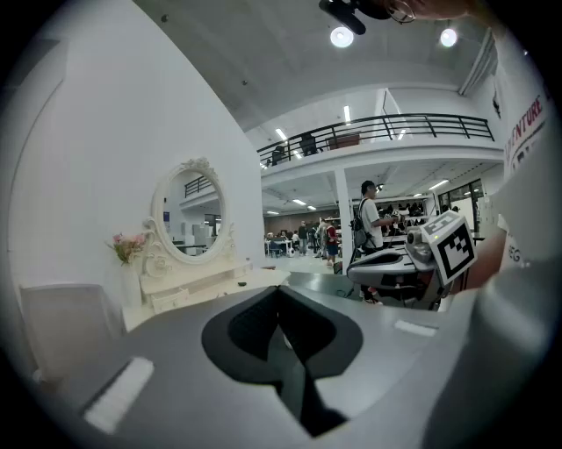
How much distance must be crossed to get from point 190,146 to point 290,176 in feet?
9.92

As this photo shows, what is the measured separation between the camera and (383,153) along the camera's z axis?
2.32 metres

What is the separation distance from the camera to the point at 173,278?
0.59 meters

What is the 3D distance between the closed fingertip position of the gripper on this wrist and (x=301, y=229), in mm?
6175

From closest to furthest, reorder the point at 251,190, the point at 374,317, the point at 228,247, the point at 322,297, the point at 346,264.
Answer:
the point at 374,317 < the point at 322,297 < the point at 228,247 < the point at 251,190 < the point at 346,264

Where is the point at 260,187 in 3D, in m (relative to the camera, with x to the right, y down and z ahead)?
(-0.213, -0.427, 1.539)

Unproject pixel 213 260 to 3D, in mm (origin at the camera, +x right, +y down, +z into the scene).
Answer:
(-450, 261, 855)

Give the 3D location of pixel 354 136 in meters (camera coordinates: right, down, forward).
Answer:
(1.958, -2.236, 2.777)

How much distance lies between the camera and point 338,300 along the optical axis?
0.07 m

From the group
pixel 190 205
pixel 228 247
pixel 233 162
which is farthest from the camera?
pixel 233 162

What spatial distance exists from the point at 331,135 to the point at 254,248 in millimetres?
3706

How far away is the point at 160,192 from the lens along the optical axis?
561 millimetres

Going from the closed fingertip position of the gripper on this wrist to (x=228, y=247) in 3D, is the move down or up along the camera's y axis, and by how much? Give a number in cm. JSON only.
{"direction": "down", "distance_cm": 14.2}

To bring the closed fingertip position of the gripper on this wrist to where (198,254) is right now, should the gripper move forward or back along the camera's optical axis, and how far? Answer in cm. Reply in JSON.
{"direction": "forward", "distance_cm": 68.8}

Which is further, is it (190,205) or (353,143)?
(353,143)

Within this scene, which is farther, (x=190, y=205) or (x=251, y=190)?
(x=251, y=190)

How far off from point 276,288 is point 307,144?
13.849ft

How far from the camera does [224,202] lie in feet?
3.21

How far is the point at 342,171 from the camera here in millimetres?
2743

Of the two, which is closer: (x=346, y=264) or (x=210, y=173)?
(x=210, y=173)

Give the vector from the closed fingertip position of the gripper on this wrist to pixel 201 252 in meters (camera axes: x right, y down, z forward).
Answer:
(-0.533, 0.148, 0.713)

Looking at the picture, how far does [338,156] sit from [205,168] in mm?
3016

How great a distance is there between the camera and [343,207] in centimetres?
275.1

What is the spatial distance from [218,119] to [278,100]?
3.69m

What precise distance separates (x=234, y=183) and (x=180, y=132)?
1.891 feet

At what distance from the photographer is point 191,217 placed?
791 mm

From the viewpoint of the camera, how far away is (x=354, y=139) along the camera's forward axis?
2775mm
